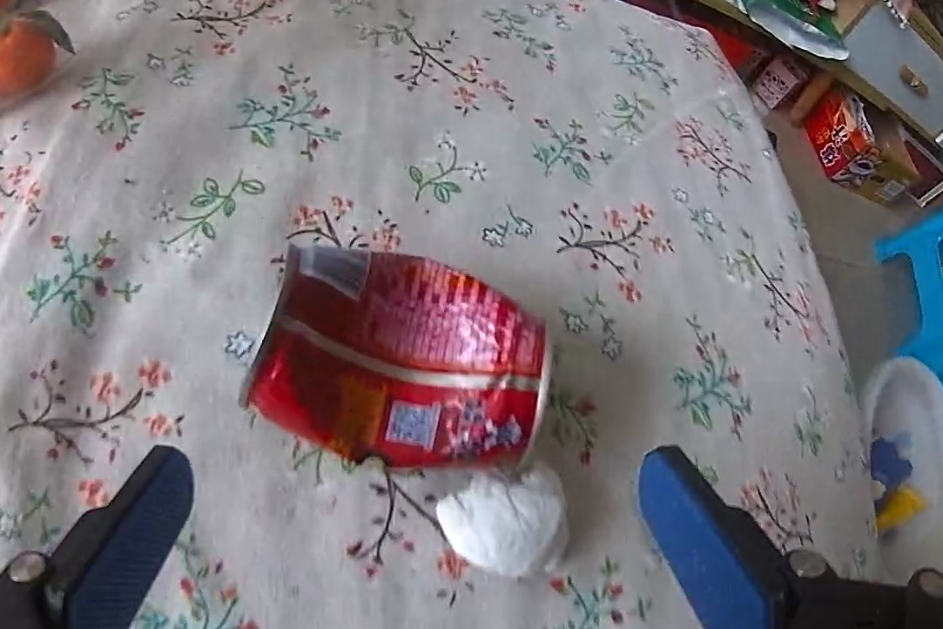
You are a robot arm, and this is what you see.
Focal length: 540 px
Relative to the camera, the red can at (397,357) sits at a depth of 15.1 centimeters.
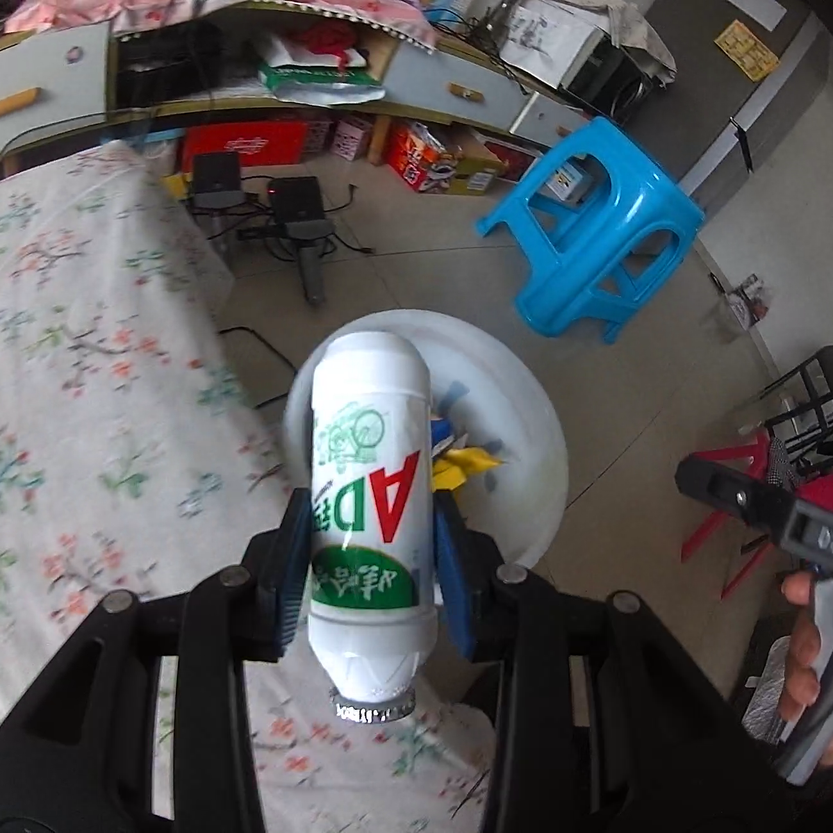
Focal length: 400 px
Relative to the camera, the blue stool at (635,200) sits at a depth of 55.3 centimeters.
